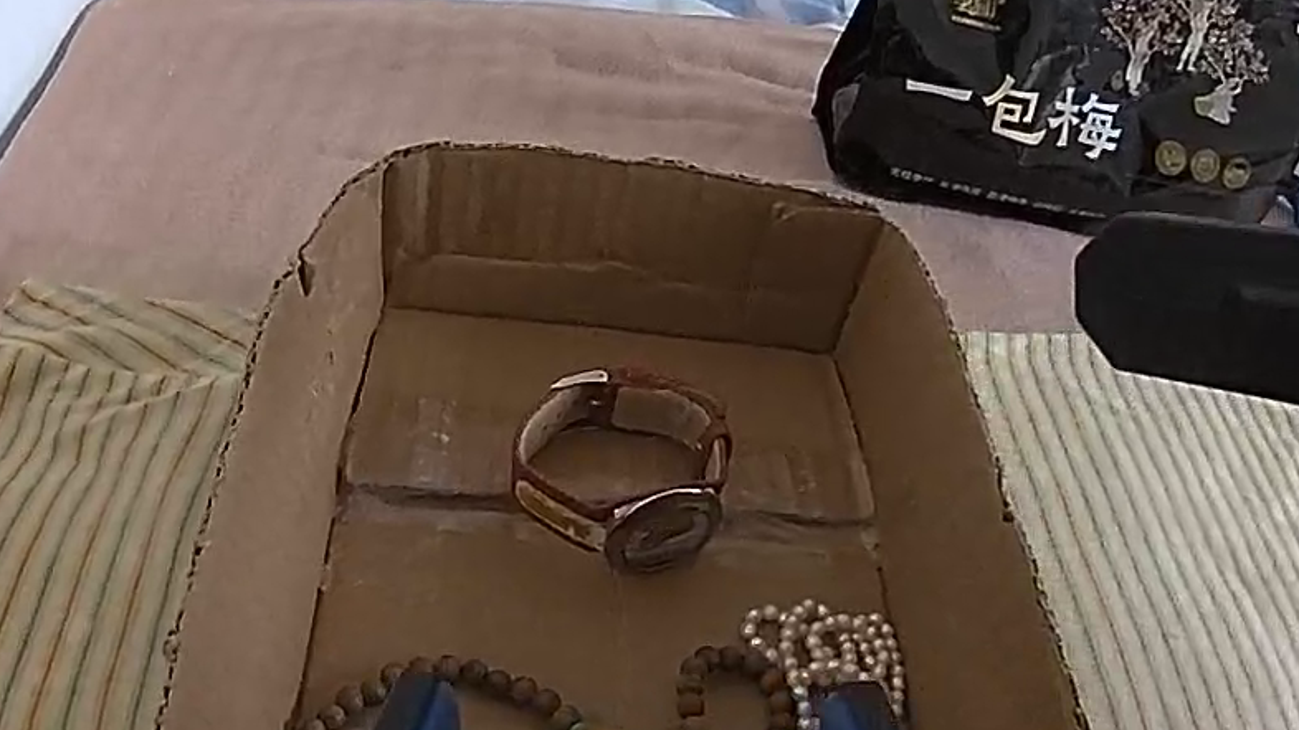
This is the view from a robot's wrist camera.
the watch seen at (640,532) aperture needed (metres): 0.06
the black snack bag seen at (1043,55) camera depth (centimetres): 40
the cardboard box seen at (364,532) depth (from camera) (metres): 0.27
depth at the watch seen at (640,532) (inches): 10
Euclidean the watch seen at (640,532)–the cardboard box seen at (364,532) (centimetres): 7
